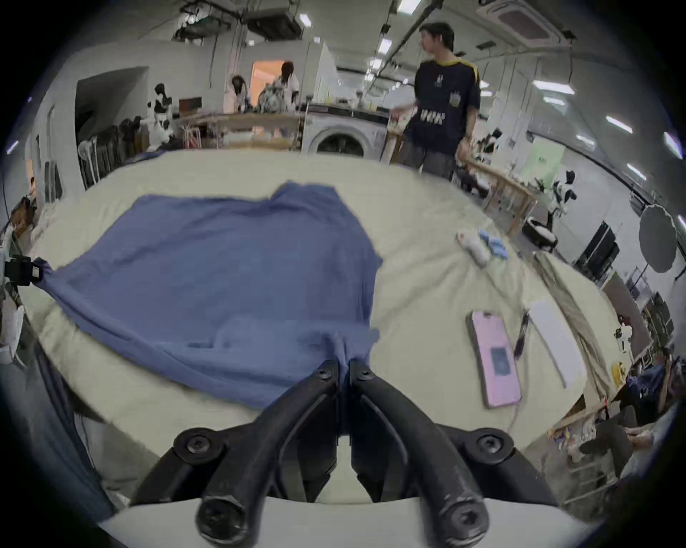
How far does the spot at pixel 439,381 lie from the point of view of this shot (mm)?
218 millimeters
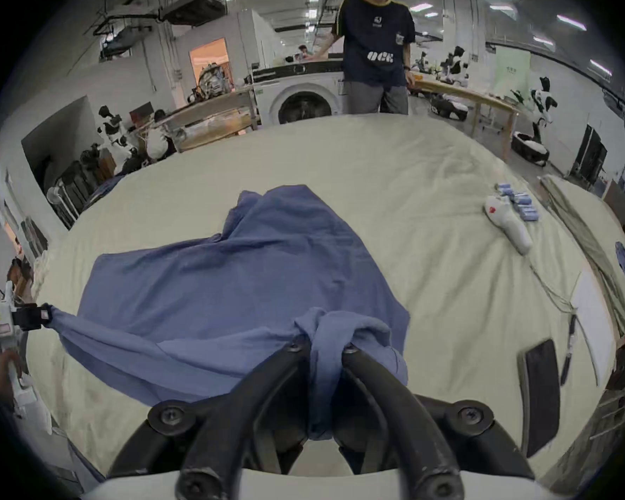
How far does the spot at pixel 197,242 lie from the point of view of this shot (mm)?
310 millimeters
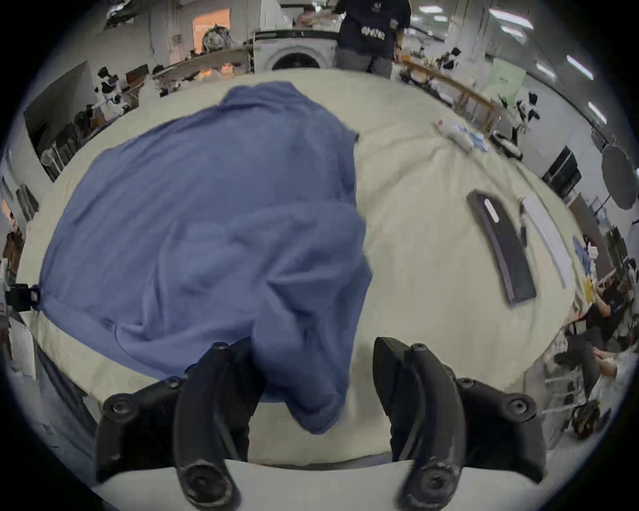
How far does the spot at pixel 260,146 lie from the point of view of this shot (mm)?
219 millimeters
